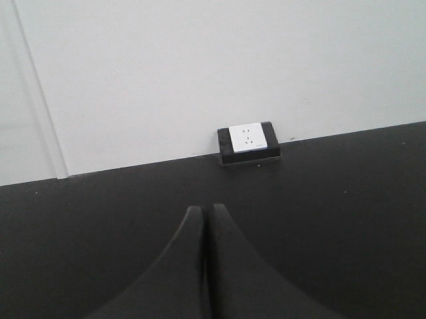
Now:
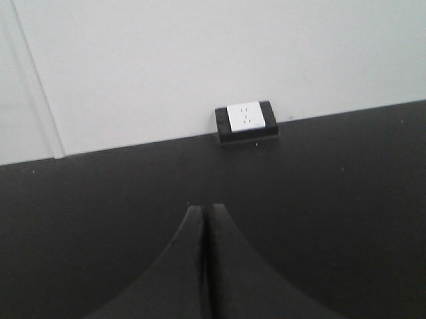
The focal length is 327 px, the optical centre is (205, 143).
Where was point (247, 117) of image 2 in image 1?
[249, 138]
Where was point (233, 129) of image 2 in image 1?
[235, 150]
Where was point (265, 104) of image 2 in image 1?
[267, 124]
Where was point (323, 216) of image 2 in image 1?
[326, 241]
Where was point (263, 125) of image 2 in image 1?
[265, 146]
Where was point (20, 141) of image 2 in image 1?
[23, 161]
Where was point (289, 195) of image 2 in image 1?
[291, 218]
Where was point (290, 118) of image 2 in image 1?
[292, 139]
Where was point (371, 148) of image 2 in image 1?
[373, 170]
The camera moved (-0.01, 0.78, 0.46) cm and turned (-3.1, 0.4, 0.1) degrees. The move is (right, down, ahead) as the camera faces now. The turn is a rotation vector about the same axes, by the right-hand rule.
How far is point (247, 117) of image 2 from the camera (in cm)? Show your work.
In image 1: (249, 138)
Lens distortion: small
Corrected for the turn = (249, 138) rotated by (3.1, -0.4, -0.1) degrees = (247, 120)
Shift in y = 120 - 117 = 3 px, too small to triangulate
Estimated depth: about 81.9 cm
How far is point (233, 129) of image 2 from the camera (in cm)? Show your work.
In image 1: (235, 150)
Lens distortion: small
Corrected for the turn = (235, 150) rotated by (3.1, -0.4, -0.1) degrees = (233, 132)
Shift in y = 132 - 129 = 3 px, too small to triangulate
Estimated depth: about 80.1 cm
